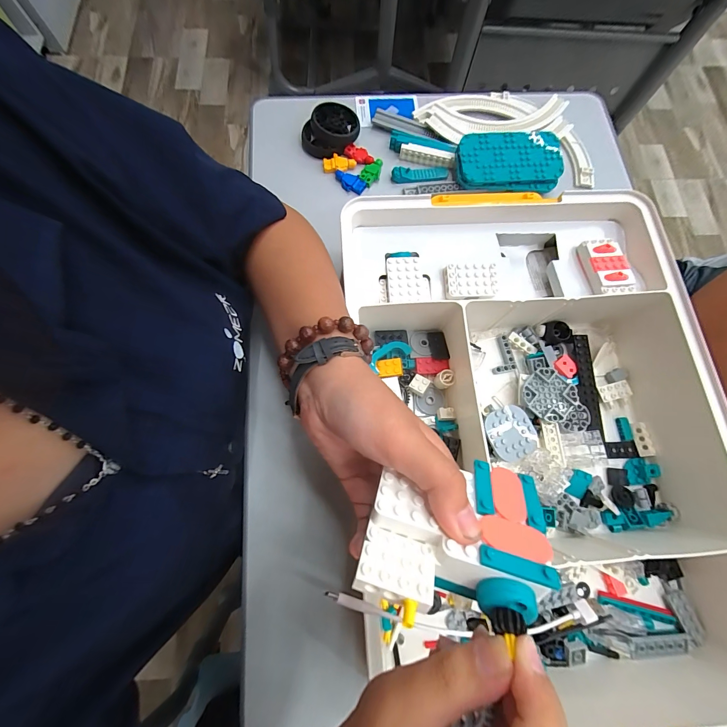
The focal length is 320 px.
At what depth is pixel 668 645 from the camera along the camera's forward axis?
0.879ft

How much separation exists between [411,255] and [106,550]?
295mm

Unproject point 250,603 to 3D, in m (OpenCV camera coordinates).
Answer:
(-0.097, 0.208, 0.280)

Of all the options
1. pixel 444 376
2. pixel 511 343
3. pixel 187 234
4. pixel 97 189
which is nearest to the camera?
pixel 97 189

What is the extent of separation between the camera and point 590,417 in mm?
320

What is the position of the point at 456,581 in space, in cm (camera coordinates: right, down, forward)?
(4.1, 9.6, 14.3)

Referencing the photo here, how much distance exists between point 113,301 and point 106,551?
13.0 centimetres

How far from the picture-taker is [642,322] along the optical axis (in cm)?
34.2

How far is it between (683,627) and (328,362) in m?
0.376

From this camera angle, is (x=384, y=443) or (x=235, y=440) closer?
(x=384, y=443)

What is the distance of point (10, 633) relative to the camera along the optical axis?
0.455ft

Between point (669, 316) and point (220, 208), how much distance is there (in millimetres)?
434

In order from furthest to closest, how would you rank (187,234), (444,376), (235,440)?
(444,376)
(235,440)
(187,234)

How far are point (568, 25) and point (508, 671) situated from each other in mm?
1331

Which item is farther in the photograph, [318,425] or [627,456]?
[627,456]

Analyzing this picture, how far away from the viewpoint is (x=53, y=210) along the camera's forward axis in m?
0.149

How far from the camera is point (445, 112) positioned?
1.398ft

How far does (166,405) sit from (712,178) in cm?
211.2

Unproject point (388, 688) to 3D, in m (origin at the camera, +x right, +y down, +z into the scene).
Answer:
(0.011, 0.136, 0.136)

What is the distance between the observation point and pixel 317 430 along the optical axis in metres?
0.187

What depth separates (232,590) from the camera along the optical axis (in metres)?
0.792

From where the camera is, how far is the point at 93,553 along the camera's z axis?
0.164m

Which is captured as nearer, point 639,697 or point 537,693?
point 537,693
